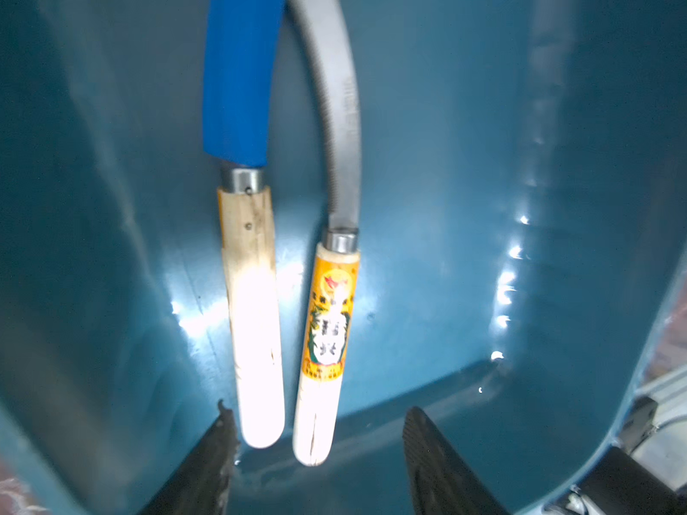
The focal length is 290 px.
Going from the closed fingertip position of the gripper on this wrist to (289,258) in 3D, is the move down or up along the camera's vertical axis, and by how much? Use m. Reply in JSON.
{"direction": "up", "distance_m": 0.050}

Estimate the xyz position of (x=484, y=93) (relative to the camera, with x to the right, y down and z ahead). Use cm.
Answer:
(7.1, -7.8, 15.4)

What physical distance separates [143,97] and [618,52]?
20.1 cm

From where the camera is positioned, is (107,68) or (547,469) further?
(547,469)

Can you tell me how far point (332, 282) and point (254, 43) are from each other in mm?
92

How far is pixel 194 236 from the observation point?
0.123 m

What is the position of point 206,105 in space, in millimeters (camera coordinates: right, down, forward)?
(-50, -52, 102)

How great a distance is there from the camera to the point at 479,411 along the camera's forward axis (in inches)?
8.77

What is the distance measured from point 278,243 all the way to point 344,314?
0.149ft

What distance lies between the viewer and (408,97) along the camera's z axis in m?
0.140

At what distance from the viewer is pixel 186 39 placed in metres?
0.101

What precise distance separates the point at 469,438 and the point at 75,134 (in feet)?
0.878

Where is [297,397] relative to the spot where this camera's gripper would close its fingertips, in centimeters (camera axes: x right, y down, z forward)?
(-1.9, 2.4, 6.8)

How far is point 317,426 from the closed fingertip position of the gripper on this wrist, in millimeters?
80

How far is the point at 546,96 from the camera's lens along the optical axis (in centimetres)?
16.3

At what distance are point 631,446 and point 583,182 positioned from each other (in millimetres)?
400

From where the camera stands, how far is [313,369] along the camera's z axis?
0.490ft

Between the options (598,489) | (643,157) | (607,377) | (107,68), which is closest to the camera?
(107,68)

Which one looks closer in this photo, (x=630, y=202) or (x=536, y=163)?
(x=630, y=202)

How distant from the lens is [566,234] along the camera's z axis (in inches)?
6.76

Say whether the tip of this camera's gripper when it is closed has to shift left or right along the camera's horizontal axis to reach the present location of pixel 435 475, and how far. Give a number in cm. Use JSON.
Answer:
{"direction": "right", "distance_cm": 3.0}

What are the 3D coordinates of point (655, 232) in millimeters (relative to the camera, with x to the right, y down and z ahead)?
(137, -10, 139)

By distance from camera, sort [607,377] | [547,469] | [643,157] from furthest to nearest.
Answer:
[547,469] > [607,377] > [643,157]

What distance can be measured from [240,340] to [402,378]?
12.7cm

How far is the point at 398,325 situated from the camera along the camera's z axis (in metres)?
0.188

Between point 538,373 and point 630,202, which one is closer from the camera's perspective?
point 630,202

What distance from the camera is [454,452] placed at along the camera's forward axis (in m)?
0.077
